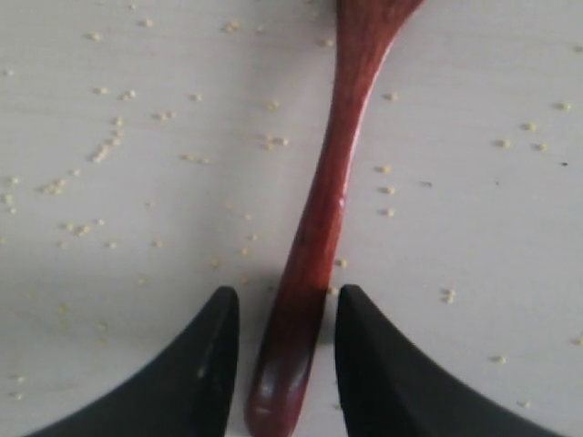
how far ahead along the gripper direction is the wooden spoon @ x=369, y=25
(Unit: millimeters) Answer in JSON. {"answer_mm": 17}
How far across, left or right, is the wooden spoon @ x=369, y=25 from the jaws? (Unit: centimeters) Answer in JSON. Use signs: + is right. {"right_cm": 2.0}
